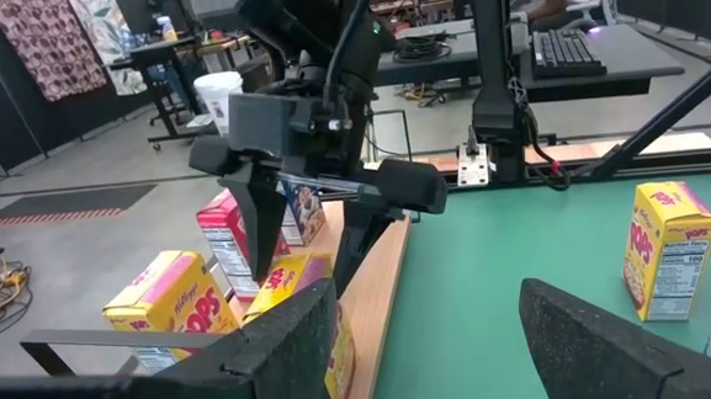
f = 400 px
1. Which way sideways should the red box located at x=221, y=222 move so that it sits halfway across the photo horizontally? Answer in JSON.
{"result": "right"}
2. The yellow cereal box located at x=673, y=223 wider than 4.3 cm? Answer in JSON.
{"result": true}
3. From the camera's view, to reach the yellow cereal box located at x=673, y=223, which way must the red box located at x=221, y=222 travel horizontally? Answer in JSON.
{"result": "right"}
